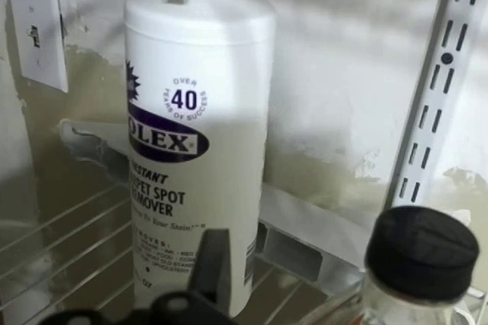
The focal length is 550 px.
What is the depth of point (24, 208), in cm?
76.4
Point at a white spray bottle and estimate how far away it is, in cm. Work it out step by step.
Position in the image: (202, 75)
Endpoints: (128, 108), (267, 108)
Size in pixels = 267 - 128 = 139 px
Physical size ≈ 7.4 cm
Depth = focal length · physical size / size in pixels = 550 · 7.4 / 139 = 29.3 cm
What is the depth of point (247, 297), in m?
0.375
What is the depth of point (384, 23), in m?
0.420
